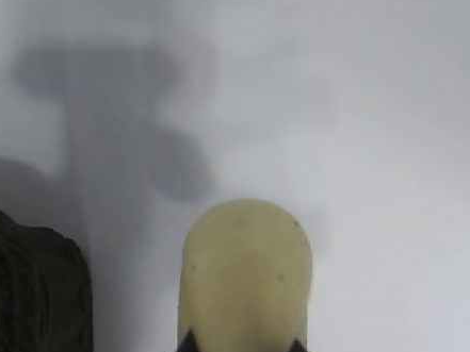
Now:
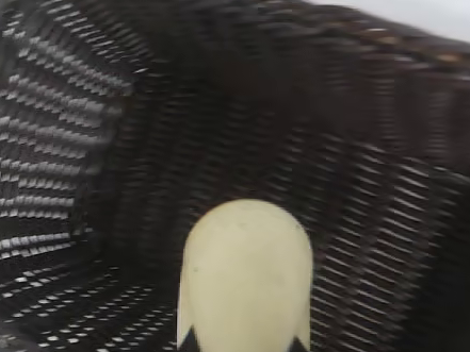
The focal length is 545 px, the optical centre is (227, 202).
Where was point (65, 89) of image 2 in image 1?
out of view
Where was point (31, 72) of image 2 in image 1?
out of view
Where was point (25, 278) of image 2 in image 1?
out of view
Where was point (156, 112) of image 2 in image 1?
out of view
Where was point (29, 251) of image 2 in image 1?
out of view
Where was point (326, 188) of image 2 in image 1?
out of view
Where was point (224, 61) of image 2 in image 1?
out of view
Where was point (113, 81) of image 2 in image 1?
out of view
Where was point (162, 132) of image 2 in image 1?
out of view
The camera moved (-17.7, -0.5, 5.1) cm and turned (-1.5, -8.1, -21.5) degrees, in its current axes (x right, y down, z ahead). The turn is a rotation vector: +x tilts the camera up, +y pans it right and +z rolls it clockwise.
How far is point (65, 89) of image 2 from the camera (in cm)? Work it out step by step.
Same point in image 1: out of view, so can't triangulate
Depth ≈ 30.2 cm
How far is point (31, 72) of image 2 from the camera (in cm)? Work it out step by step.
Same point in image 1: out of view, so can't triangulate
Depth ≈ 28.3 cm
